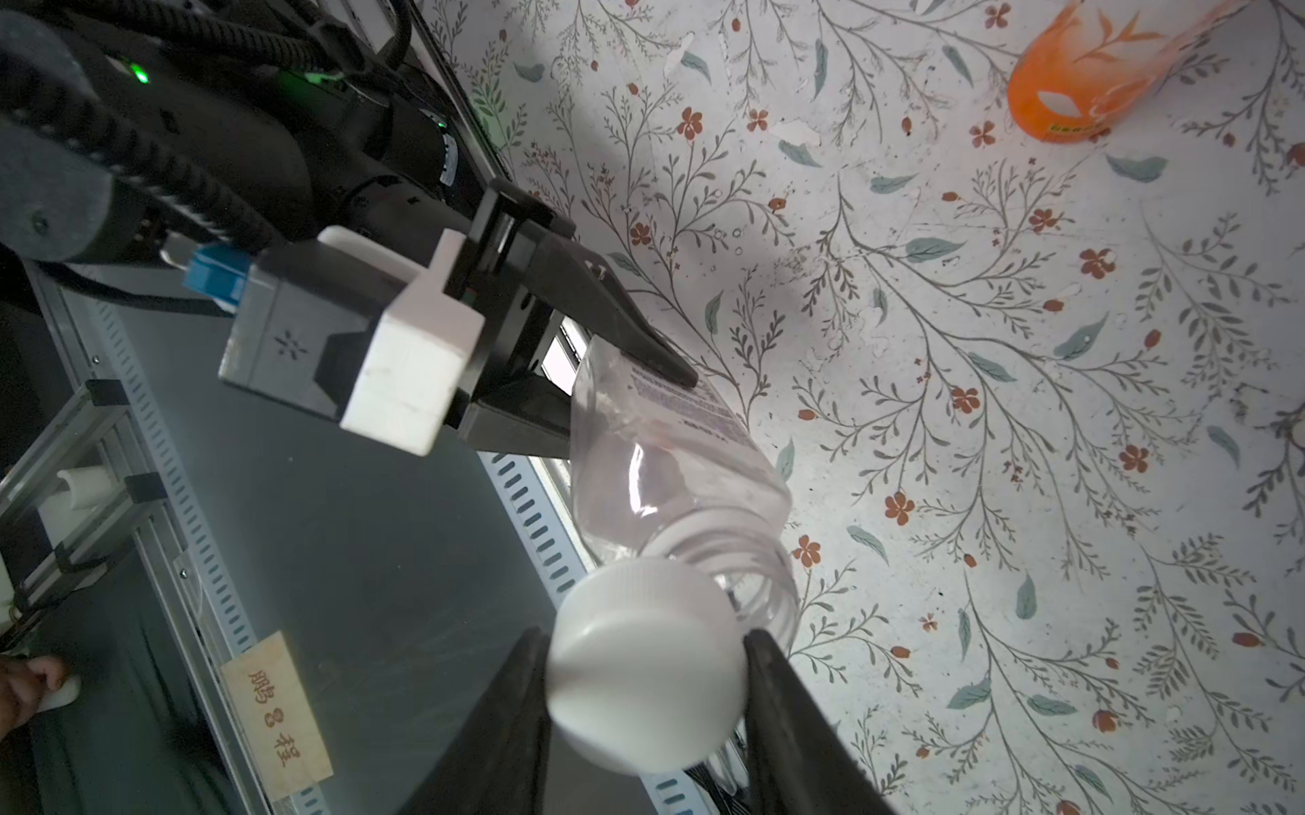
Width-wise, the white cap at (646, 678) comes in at 35 millimeters.
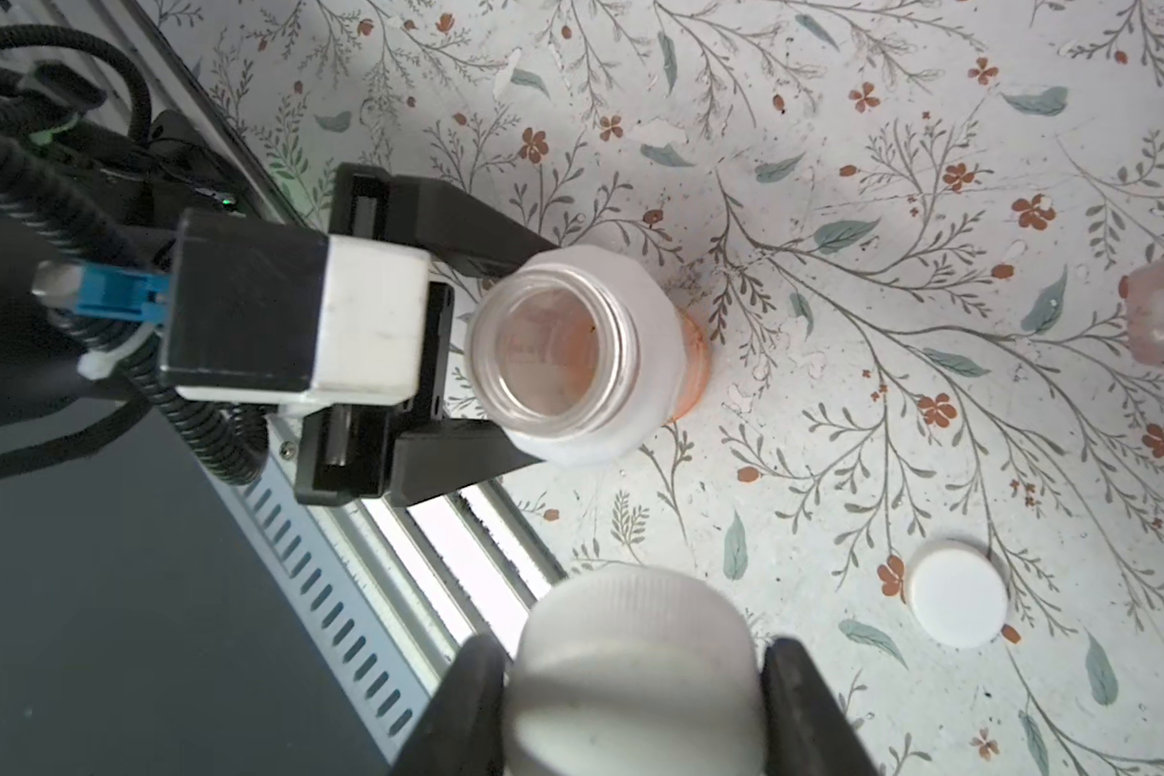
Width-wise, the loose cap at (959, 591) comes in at 40 millimeters.
